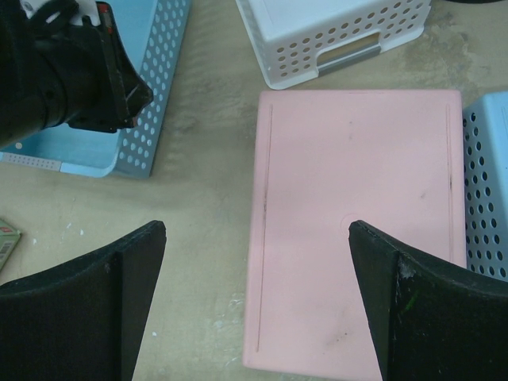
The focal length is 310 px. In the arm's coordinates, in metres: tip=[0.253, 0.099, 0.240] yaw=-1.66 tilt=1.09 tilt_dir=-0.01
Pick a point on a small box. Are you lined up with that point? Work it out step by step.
Small box: pixel (9, 234)
Spot straight below the gripper: (284, 241)
Offset right in the picture ≈ -0.366 m
Offset up in the picture ≈ 0.016 m
Picture right, in the arm's axes = (cos(yaw), sin(yaw)) = (cos(-1.66), sin(-1.66)) = (-0.089, -0.996)
Picture up, in the arm's axes = (-sin(yaw), cos(yaw)) = (0.996, -0.089)
Move = offset right × picture right + offset up × picture up = -0.366 × (-0.089, -0.996) + 0.016 × (0.996, -0.089) = (0.049, 0.363) m
New position = tip + move = (0.253, 0.099) + (0.049, 0.363) = (0.302, 0.462) m
Distance to move = √(0.049² + 0.363²) = 0.366 m
Lined up (within 0.02 m)? 0.366 ≥ 0.02, so no
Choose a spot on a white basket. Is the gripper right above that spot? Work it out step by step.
White basket: pixel (302, 39)
Spot straight below the gripper: (284, 241)
Offset right in the picture ≈ 0.024 m
Offset up in the picture ≈ 0.213 m
Picture right, in the arm's axes = (cos(yaw), sin(yaw)) = (cos(-1.66), sin(-1.66)) = (-0.089, -0.996)
Picture up, in the arm's axes = (-sin(yaw), cos(yaw)) = (0.996, -0.089)
Move = offset right × picture right + offset up × picture up = 0.024 × (-0.089, -0.996) + 0.213 × (0.996, -0.089) = (0.210, -0.043) m
New position = tip + move = (0.253, 0.099) + (0.210, -0.043) = (0.463, 0.056) m
Distance to move = √(0.210² + (-0.043)²) = 0.214 m
Lined up (within 0.02 m)? 0.214 ≥ 0.02, so no
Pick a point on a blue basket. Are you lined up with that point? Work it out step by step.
Blue basket: pixel (151, 25)
Spot straight below the gripper: (284, 241)
Offset right in the picture ≈ -0.149 m
Offset up in the picture ≈ 0.250 m
Picture right, in the arm's axes = (cos(yaw), sin(yaw)) = (cos(-1.66), sin(-1.66)) = (-0.089, -0.996)
Picture up, in the arm's axes = (-sin(yaw), cos(yaw)) = (0.996, -0.089)
Move = offset right × picture right + offset up × picture up = -0.149 × (-0.089, -0.996) + 0.250 × (0.996, -0.089) = (0.262, 0.126) m
New position = tip + move = (0.253, 0.099) + (0.262, 0.126) = (0.515, 0.225) m
Distance to move = √(0.262² + 0.126²) = 0.291 m
Lined up (within 0.02 m)? 0.291 ≥ 0.02, so no
